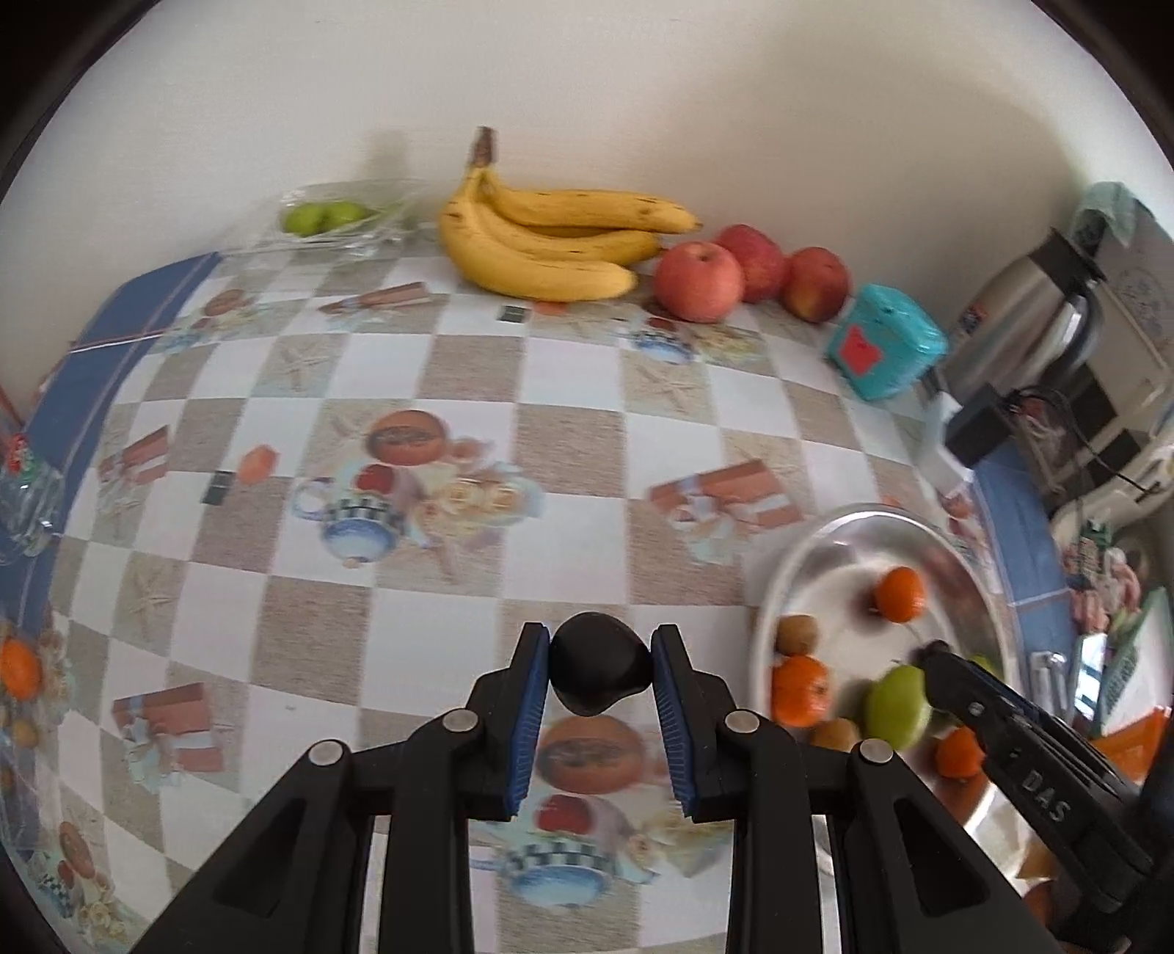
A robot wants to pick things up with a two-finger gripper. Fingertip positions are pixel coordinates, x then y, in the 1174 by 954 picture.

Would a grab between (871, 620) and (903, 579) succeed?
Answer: Yes

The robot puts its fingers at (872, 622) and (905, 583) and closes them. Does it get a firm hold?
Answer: Yes

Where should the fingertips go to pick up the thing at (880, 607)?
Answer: [[867, 569], [911, 633]]

